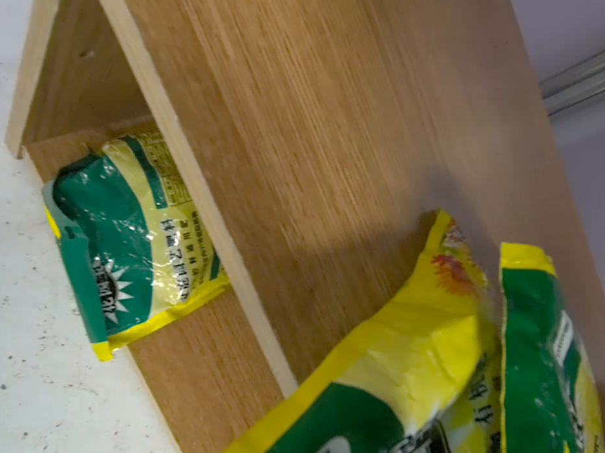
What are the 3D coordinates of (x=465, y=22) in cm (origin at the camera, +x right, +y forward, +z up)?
(9.2, 25.4, 10.4)

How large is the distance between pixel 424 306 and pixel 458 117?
12.8cm

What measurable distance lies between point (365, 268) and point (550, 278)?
0.062 m

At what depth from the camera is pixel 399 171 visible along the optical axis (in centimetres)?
19.1

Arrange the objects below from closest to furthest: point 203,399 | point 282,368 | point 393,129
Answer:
point 282,368, point 393,129, point 203,399

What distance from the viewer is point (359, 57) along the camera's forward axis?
0.189 m

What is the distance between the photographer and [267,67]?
15.7 cm

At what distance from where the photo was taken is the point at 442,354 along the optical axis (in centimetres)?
11.9

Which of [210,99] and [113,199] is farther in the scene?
[113,199]

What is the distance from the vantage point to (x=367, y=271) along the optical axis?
0.541ft

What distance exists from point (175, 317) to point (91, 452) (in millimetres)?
86

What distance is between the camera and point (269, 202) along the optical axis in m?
0.143

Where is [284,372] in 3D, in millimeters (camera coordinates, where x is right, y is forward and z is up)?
(-6, 135, -44)

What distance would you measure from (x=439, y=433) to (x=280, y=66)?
126 millimetres

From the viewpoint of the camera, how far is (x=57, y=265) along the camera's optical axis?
0.257 metres

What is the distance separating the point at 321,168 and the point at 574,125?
421mm

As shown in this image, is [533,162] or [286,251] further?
[533,162]

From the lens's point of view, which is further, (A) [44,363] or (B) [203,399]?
(B) [203,399]

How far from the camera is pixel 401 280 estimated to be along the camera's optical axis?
17.6 cm

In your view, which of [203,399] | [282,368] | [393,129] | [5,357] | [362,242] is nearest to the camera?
[282,368]

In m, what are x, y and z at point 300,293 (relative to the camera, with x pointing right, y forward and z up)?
(0.000, 0.142, -0.021)

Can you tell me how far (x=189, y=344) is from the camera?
271 mm

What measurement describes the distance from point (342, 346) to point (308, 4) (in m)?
0.125
